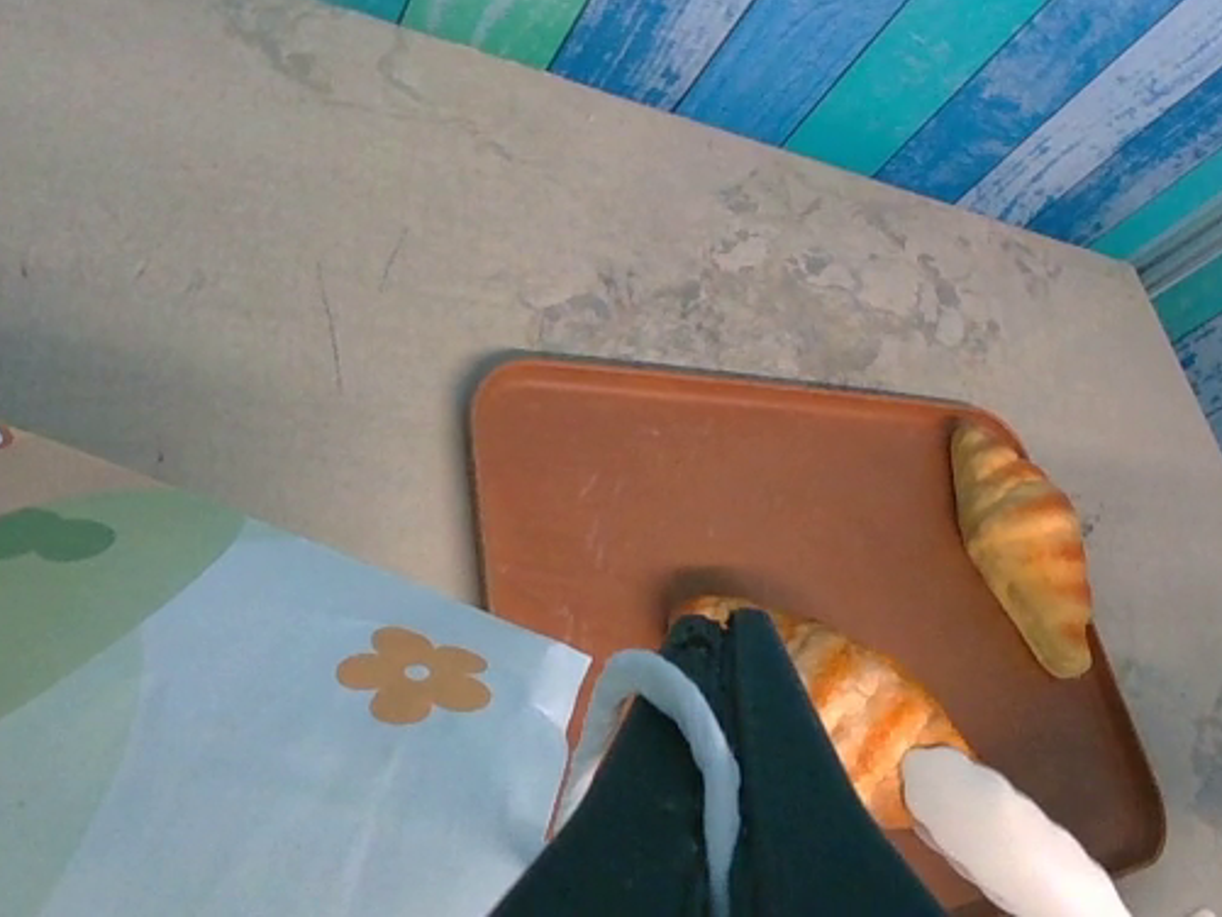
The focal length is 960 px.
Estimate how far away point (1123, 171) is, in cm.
82.4
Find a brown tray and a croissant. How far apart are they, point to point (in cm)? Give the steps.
Brown tray: at (637, 488), depth ≈ 44.9 cm
Croissant: at (1020, 532), depth ≈ 53.1 cm
Difference across the image ≈ 21.1 cm
Depth difference = 53.1 - 44.9 = 8.2 cm
Distance = √(difference across the image² + depth difference²) = √(21.1² + 8.2²) = 22.6 cm
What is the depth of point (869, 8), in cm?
61.6
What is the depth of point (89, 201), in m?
0.38
